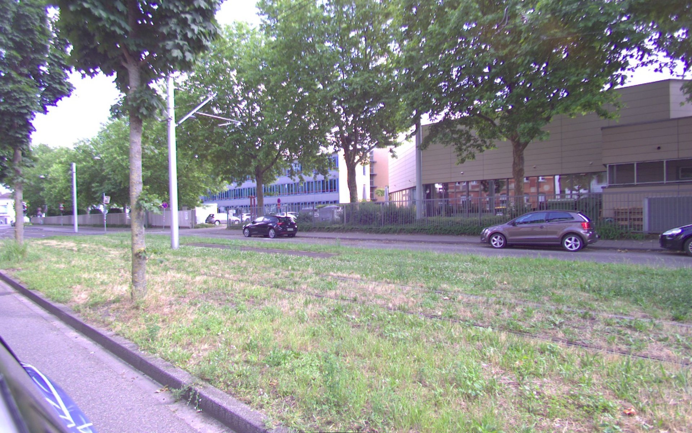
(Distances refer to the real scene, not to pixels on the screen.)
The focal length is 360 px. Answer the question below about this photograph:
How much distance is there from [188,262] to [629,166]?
23720 mm

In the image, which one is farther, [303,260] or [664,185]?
[664,185]

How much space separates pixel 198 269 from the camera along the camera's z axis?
915 cm

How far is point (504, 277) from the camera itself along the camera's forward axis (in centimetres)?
684

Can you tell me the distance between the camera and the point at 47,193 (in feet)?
209

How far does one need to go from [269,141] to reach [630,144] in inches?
845

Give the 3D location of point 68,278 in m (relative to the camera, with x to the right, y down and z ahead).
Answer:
(-6.24, 1.41, 8.23)

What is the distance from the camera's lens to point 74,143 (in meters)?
44.9

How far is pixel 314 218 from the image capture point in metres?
26.6

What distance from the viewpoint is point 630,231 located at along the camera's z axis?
1476 centimetres

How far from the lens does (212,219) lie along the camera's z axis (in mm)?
41763

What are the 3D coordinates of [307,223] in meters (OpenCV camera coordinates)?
(-2.60, 0.64, 28.73)

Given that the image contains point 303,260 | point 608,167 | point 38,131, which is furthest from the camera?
point 608,167

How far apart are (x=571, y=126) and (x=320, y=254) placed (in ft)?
63.5

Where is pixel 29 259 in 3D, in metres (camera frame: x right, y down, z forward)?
(-9.93, 1.39, 11.48)

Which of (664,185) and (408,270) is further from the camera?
(664,185)

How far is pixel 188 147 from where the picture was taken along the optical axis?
33567 mm

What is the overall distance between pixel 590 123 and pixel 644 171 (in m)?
3.90

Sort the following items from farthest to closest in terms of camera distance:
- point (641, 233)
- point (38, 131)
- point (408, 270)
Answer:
point (641, 233)
point (38, 131)
point (408, 270)

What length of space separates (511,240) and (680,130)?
1013 cm

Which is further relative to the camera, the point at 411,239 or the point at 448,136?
the point at 411,239

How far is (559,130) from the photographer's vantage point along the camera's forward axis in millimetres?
22864

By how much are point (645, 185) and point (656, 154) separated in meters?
1.42
